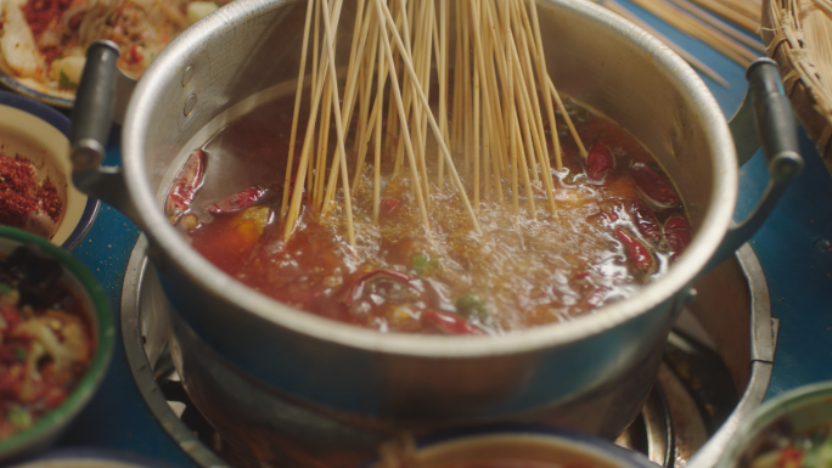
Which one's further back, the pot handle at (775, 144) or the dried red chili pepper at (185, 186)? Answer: the dried red chili pepper
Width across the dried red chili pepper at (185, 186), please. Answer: approx. 13 millimeters
